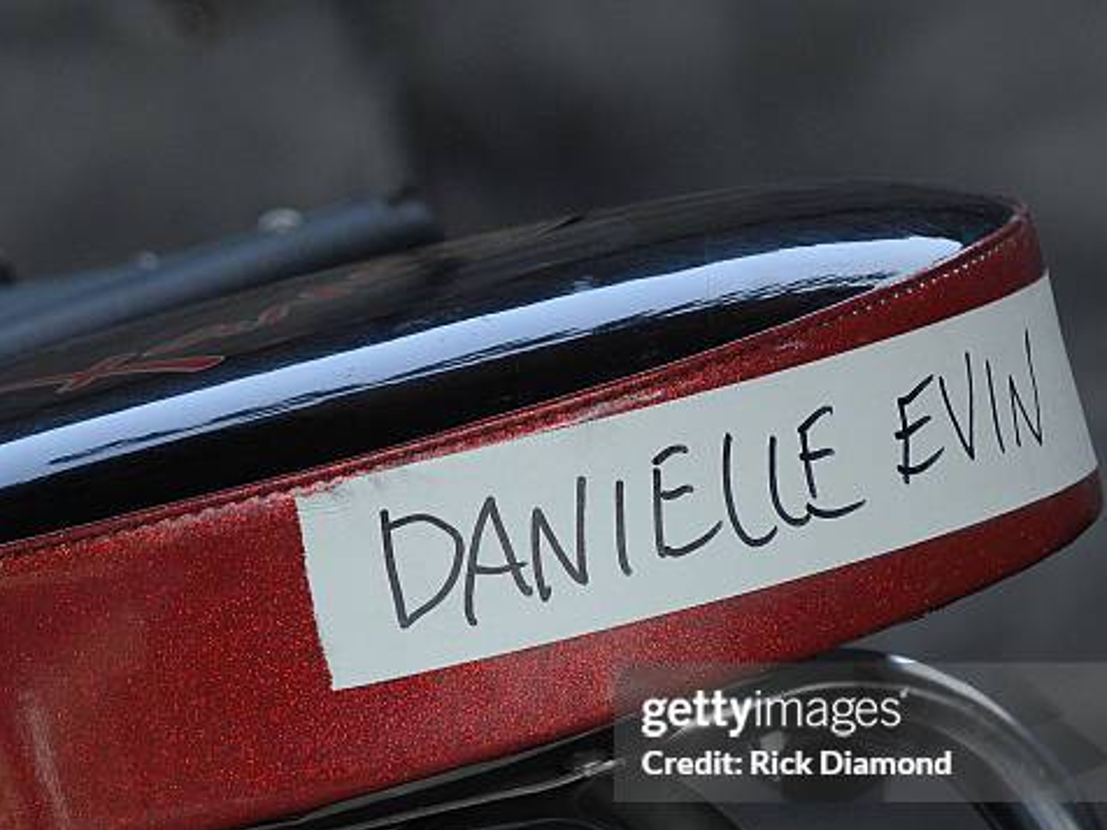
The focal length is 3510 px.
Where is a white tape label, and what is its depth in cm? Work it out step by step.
Location: (696, 494)
Edges: (319, 598), (1073, 389)
Size in pixels = √((1073 - 319)² + (598 - 389)²) = 782 px
Real size ≈ 21.0 cm
Distance from the camera = focal length × real size / size in pixels = 3510 × 21.0 / 782 = 94.3 cm
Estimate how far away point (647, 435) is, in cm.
93.8
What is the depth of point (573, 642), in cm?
93.6
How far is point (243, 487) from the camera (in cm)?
92.8
